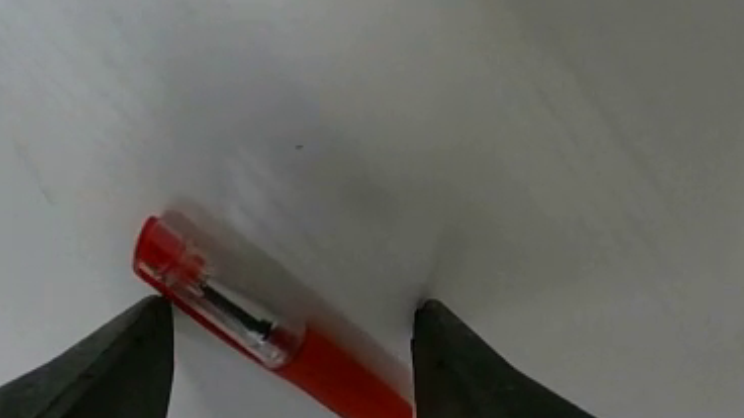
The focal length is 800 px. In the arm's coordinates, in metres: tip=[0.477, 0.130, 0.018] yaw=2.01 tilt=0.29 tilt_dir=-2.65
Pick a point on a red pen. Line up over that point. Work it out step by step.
Red pen: at (284, 344)
Spot straight below the gripper: (289, 314)
Error right in the picture ≈ -0.001 m
Error up in the picture ≈ -0.005 m
Picture right, in the arm's axes = (cos(yaw), sin(yaw)) = (cos(2.01), sin(2.01)) = (-0.425, 0.905)
Picture up, in the arm's axes = (-sin(yaw), cos(yaw)) = (-0.905, -0.425)
Move = error right × picture right + error up × picture up = -0.001 × (-0.425, 0.905) + (-0.005) × (-0.905, -0.425) = (0.005, 0.001) m
New position = tip + move = (0.477, 0.130) + (0.005, 0.001) = (0.482, 0.131) m
Distance to move = √(0.005² + 0.001²) = 0.005 m
Lined up already (within 0.02 m)? 0.005 < 0.02, so yes
